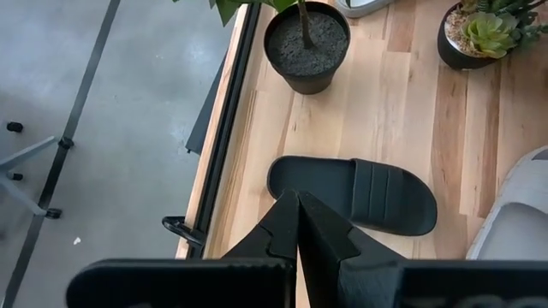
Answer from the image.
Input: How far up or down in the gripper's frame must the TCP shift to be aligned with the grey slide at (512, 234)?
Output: Move the gripper 0.152m down.
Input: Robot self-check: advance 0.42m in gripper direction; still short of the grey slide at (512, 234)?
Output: no
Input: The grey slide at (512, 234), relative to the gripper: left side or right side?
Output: Confirmed: right.
